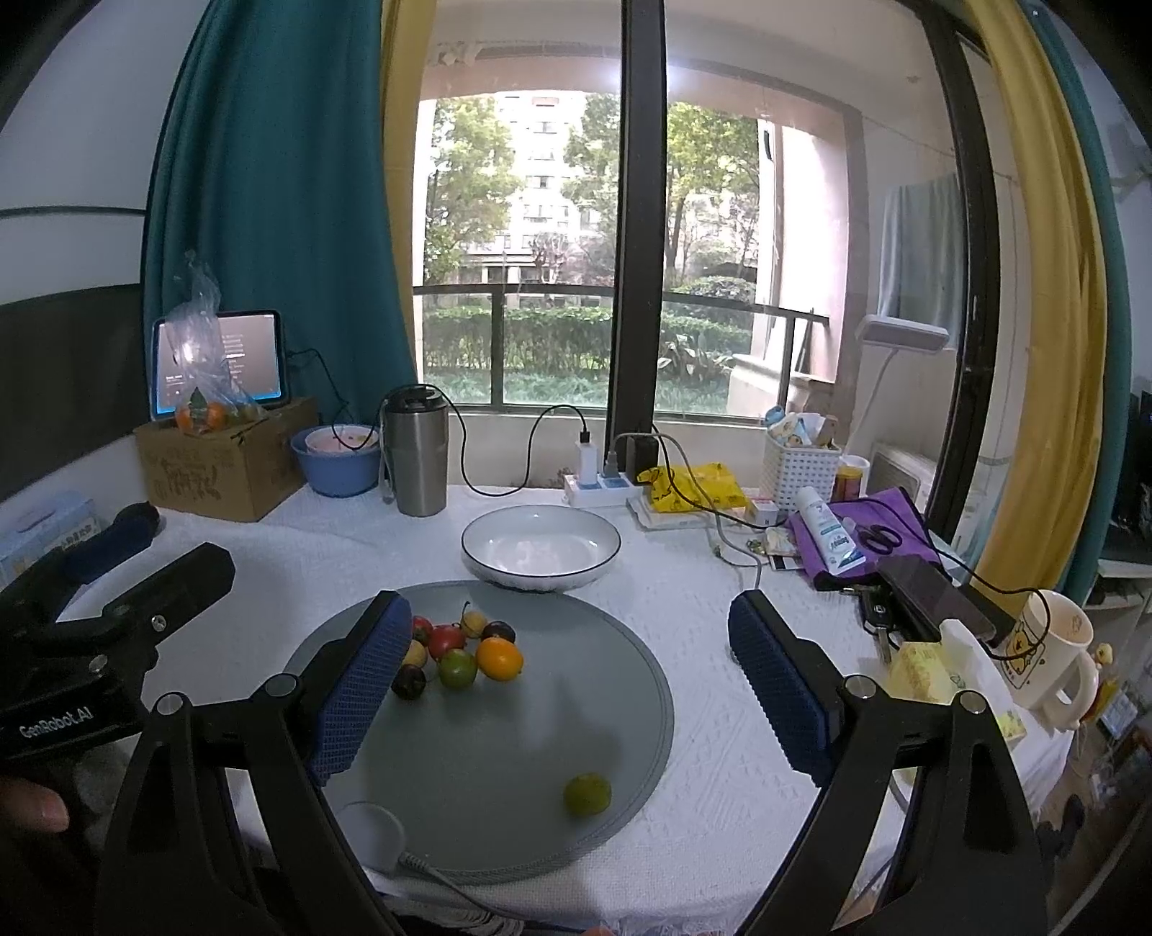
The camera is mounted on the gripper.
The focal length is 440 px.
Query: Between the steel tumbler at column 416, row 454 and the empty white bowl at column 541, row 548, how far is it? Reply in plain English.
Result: distance from the empty white bowl at column 541, row 548 to the steel tumbler at column 416, row 454 is roughly 0.204 m
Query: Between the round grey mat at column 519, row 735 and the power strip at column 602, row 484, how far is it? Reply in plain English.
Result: distance from the power strip at column 602, row 484 to the round grey mat at column 519, row 735 is roughly 0.432 m
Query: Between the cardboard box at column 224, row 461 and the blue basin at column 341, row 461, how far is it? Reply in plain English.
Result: distance from the blue basin at column 341, row 461 to the cardboard box at column 224, row 461 is roughly 0.177 m
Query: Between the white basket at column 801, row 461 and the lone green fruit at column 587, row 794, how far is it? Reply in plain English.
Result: distance from the lone green fruit at column 587, row 794 to the white basket at column 801, row 461 is roughly 0.508 m
